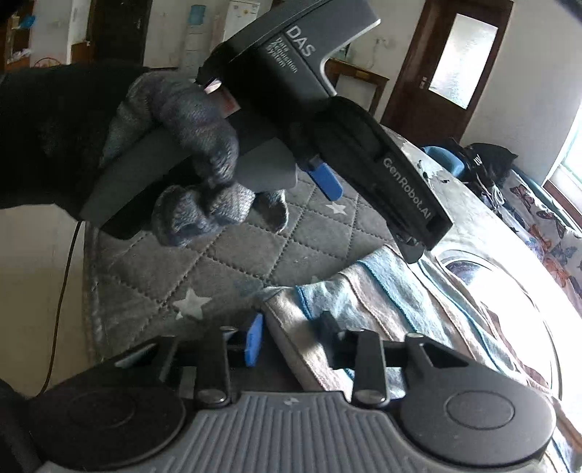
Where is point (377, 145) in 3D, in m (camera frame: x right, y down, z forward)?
(0.041, -0.050, 0.116)

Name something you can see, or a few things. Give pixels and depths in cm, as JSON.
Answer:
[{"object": "towel", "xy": [400, 302], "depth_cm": 19.4}]

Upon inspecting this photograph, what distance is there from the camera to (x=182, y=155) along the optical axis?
121 mm

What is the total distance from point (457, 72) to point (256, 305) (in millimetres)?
3005

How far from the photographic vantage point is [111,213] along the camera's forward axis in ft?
0.40

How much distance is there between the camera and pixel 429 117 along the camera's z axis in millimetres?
2156

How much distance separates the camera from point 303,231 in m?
0.26

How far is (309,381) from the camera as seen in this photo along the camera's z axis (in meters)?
0.14

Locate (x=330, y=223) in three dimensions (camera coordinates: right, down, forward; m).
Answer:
(0.040, -0.029, 0.275)

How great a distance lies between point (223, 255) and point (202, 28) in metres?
4.68

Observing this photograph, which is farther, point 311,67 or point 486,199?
point 486,199

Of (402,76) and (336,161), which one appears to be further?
(402,76)

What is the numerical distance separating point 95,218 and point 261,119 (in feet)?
0.34

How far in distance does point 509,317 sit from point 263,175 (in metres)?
0.33

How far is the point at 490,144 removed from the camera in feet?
4.93

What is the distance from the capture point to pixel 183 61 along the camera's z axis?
132.32 inches

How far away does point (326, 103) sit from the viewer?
113 millimetres

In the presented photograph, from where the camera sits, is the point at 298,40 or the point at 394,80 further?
the point at 394,80
